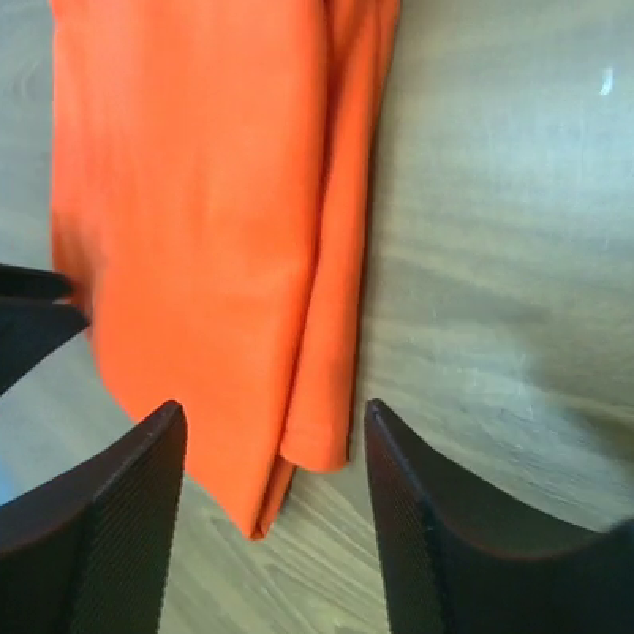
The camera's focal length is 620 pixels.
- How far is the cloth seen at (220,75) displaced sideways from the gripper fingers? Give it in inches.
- 0.7 inches to the left
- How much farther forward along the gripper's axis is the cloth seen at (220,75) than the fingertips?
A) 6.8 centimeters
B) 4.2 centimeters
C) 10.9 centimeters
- C
